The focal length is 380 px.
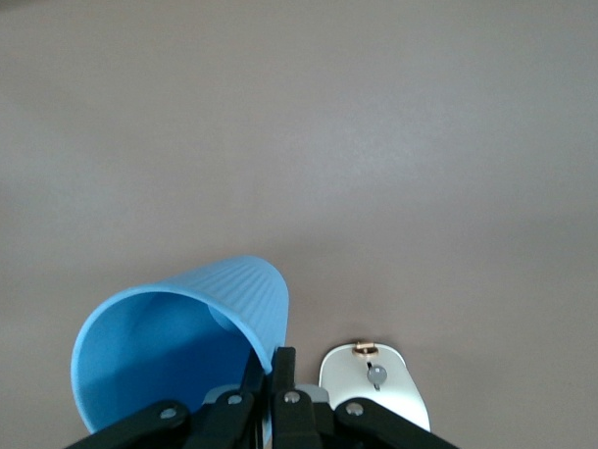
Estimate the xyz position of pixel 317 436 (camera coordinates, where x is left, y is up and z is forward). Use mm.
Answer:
(-4, -52, 92)

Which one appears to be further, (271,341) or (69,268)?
(69,268)

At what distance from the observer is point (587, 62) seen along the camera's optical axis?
55.1 centimetres

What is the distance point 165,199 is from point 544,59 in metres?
0.608

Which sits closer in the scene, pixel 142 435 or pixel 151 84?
pixel 142 435

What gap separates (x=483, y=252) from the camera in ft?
1.922

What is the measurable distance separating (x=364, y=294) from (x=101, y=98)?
1.689ft

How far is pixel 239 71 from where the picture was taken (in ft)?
1.890

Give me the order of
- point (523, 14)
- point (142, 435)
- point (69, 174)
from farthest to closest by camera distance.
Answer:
point (69, 174), point (523, 14), point (142, 435)

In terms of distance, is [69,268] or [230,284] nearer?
[230,284]

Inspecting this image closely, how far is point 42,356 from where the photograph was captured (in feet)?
2.094

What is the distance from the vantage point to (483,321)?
0.596 meters

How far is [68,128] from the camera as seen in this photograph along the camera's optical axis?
0.597m

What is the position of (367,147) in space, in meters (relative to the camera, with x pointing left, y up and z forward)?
(-0.104, 0.117, 0.579)

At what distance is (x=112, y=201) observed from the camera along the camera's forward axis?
605 mm

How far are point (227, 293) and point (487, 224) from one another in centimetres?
53.6

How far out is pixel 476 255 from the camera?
1.925 ft

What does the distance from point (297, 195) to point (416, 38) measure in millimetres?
290

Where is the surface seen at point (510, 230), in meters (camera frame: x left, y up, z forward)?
(-0.325, -0.010, 0.581)

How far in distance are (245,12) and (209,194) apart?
0.916 ft

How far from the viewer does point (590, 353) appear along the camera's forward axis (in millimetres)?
593

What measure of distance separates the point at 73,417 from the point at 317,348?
1.456 ft

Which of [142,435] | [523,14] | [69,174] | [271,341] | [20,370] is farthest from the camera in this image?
[20,370]
